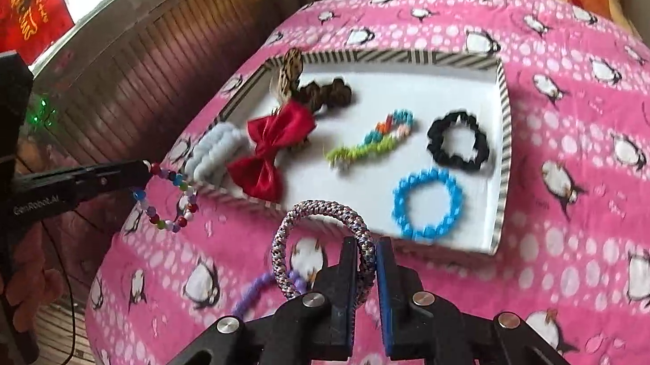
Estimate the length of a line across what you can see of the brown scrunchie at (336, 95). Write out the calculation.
Real size ≈ 6.7 cm
Edges: (297, 100), (351, 89)
Size in the image = √((351 − 297)² + (100 − 89)²) = 55 px
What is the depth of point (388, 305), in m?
0.08
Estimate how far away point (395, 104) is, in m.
0.30
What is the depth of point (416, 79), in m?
0.31
